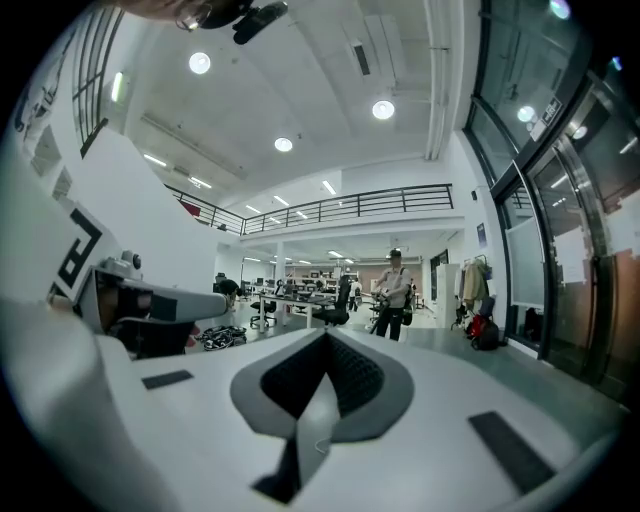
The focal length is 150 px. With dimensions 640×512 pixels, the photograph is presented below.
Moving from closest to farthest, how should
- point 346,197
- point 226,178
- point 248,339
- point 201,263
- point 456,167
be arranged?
point 248,339 < point 456,167 < point 201,263 < point 346,197 < point 226,178

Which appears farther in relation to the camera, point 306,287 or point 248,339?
point 306,287

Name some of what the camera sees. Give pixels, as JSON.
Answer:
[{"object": "person", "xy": [395, 295]}]

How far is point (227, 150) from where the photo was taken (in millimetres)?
4445

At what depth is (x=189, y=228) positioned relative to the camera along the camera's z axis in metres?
3.098

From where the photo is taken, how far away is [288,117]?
3493mm

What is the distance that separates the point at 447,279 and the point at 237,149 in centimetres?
819.4

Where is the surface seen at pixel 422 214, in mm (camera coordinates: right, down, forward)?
(2391, -1024, 3345)

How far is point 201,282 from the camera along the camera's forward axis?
3.342 m

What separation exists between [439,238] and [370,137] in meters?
3.889

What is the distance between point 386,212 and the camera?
160.61 inches

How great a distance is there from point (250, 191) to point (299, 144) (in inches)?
141.65

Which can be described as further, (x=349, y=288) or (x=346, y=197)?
(x=346, y=197)

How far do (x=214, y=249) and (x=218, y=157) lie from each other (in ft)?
13.405

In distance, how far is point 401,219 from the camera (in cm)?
355.8

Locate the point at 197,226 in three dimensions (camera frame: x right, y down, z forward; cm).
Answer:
(-362.0, -79.2, 334.9)

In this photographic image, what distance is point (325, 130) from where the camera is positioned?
3.936 meters

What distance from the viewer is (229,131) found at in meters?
3.661
